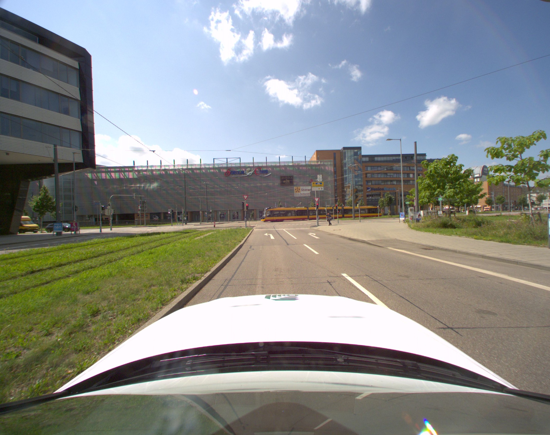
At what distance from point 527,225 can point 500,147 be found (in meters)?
4.26

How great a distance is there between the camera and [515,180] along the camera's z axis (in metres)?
10.5

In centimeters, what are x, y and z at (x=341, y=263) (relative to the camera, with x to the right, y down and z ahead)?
(202, 149, 662)

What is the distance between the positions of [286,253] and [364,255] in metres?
2.99

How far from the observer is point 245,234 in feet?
55.1

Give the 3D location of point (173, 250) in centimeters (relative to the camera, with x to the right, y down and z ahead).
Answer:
(-447, 142, 872)

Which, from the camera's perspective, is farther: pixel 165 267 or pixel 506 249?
pixel 506 249

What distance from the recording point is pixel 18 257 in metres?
8.87

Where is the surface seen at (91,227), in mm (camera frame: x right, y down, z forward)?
(-46352, 2759, 50895)

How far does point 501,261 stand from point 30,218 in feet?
183

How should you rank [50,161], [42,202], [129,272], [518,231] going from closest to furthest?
[129,272] → [518,231] → [50,161] → [42,202]

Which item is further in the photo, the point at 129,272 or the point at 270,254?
the point at 270,254

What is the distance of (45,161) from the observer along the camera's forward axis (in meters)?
23.5

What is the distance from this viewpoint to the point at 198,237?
15059 mm

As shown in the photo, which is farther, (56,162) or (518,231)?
(56,162)

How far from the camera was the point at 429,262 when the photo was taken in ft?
21.4

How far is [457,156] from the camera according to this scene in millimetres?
16109

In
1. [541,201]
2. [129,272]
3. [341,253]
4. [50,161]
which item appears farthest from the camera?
[541,201]

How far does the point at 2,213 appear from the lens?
24.3 metres

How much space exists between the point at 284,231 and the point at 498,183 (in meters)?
15.2

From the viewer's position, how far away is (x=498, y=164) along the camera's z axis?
38.1 feet

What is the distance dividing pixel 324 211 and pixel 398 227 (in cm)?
4092

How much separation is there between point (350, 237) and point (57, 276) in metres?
13.8
